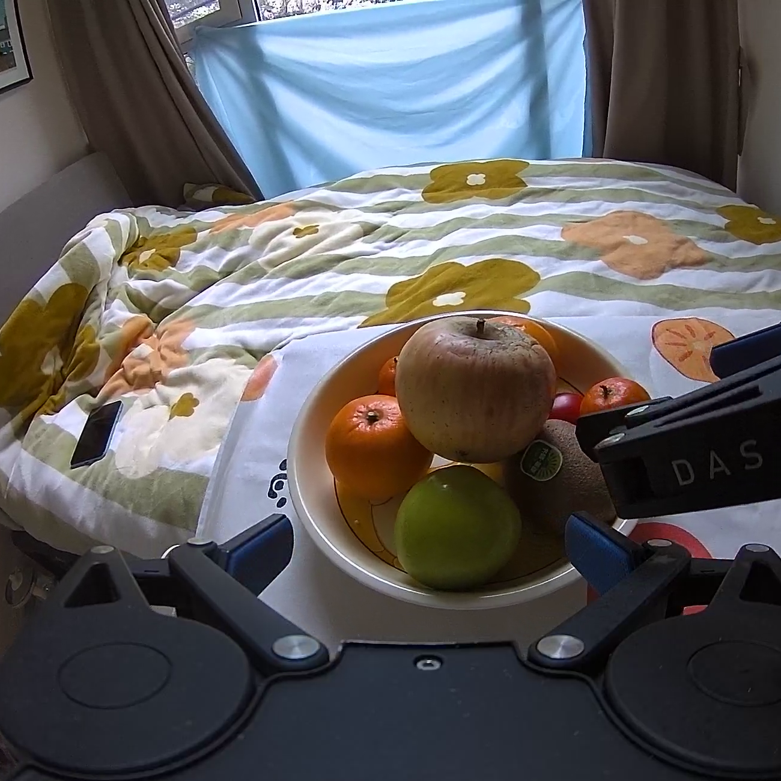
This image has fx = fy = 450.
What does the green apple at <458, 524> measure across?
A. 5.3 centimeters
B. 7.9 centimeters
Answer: A.
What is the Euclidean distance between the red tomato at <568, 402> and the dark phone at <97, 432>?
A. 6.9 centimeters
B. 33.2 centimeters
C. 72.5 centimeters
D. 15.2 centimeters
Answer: C.
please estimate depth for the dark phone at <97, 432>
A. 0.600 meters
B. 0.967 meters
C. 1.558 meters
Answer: A.
